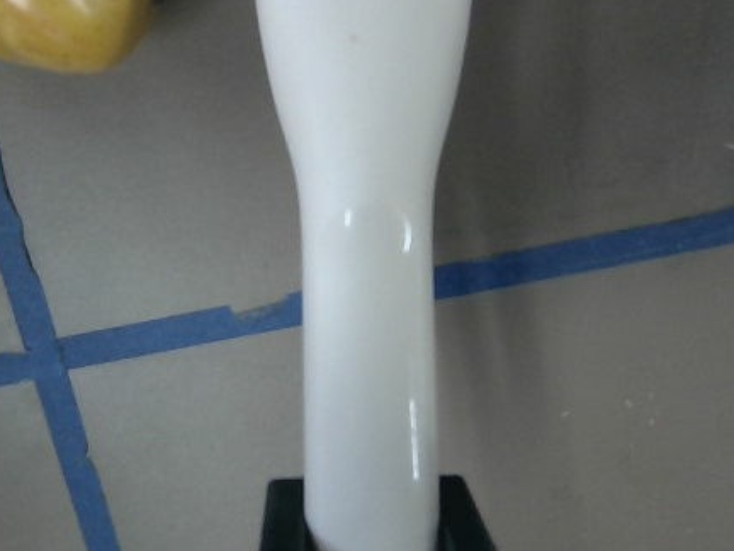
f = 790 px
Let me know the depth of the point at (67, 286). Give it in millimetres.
Its depth is about 211 millimetres.
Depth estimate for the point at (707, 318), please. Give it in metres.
It's roughly 0.229 metres from the lens.
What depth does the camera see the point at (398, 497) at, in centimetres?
Its depth is about 14.1 centimetres.
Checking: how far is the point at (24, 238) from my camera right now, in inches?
Somewhere near 8.1 inches.
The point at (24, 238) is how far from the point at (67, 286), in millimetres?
Just about 17 millimetres.
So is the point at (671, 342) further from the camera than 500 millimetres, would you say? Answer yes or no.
No
